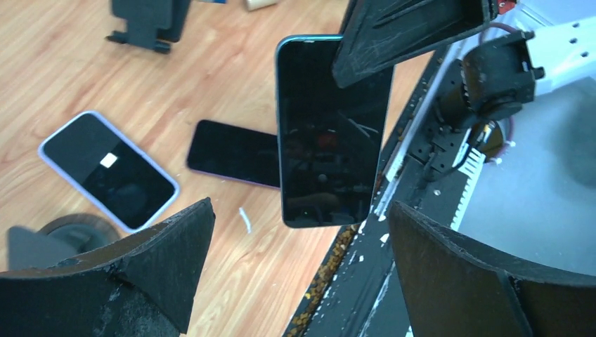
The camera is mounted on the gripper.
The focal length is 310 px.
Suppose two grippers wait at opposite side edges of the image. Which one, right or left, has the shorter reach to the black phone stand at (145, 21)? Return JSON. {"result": "left"}
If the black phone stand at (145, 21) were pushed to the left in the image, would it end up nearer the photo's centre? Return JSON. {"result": "no"}
